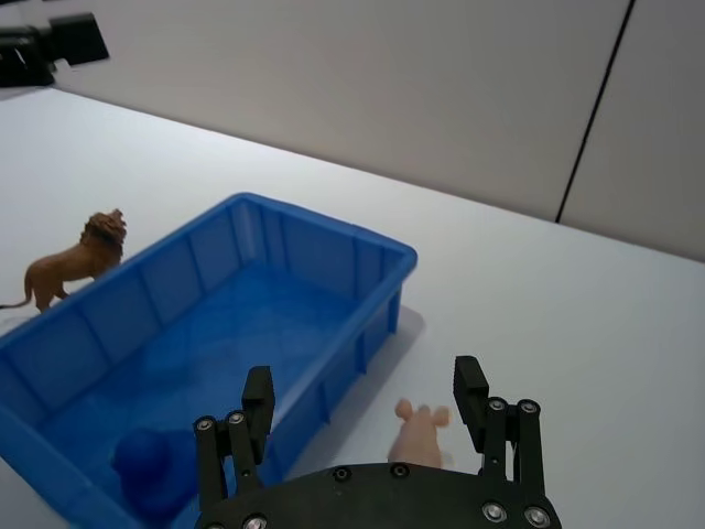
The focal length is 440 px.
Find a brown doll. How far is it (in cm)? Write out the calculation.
Pixel: (74, 260)
Opposite edges: (20, 306), (125, 224)
Size in the image = sqrt((125 - 20)^2 + (306 - 224)^2) = 133 px
True size: about 10.7 cm
Distance from the camera = focal length * true size / size in the image = 440 * 10.7 / 133 = 35.4 cm
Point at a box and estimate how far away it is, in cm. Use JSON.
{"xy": [320, 220], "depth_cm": 35.1}
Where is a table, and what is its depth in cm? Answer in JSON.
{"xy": [529, 288], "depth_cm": 39.6}
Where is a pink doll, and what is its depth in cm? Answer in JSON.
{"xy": [419, 439], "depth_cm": 23.2}
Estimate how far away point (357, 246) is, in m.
0.340
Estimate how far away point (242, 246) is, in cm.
40.5
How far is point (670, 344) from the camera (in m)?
0.342
